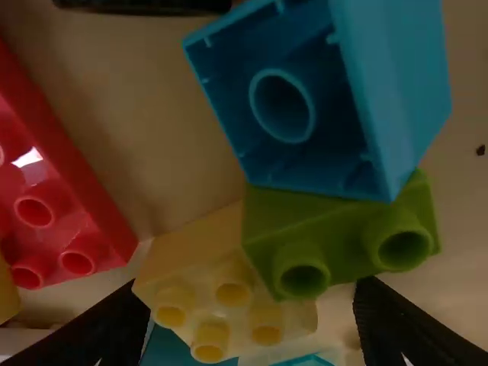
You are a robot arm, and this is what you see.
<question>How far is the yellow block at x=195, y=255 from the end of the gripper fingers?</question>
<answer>Looks like 3.7 cm.</answer>
